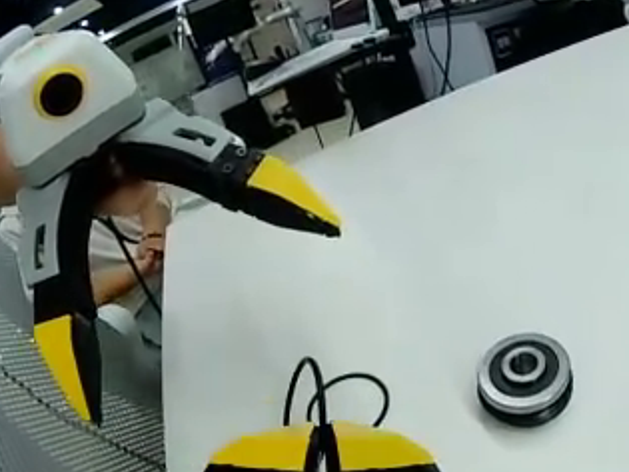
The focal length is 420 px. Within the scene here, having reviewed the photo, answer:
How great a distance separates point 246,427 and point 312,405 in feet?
0.129

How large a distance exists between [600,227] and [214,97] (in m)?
3.761

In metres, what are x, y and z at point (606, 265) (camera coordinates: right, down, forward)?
(0.173, 0.018, 0.207)

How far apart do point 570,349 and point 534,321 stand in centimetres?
2.9

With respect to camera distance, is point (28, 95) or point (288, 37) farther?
point (288, 37)

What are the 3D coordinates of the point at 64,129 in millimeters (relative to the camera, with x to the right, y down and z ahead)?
(-122, -52, 177)

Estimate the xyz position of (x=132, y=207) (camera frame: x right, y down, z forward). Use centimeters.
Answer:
(-11.2, -1.7, 24.4)

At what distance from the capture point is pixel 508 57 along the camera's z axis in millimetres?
1828

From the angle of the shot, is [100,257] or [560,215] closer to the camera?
[560,215]

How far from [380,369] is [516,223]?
5.91 inches

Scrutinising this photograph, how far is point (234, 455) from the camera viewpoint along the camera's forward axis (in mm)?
83

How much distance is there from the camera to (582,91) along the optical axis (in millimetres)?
443

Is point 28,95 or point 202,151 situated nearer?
point 28,95

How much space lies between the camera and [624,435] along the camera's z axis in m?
0.124

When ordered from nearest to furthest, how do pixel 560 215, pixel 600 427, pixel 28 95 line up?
pixel 600 427 < pixel 28 95 < pixel 560 215

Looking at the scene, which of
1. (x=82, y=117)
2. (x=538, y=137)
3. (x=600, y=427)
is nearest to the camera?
(x=600, y=427)

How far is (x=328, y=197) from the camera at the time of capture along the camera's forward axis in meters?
0.444

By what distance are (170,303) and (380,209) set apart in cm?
21.0

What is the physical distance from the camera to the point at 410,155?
1.508ft

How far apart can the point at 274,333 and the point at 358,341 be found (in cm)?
6.4

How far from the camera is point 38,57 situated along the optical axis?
6.11 inches

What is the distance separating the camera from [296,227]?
194 mm

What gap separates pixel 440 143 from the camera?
1.505 feet
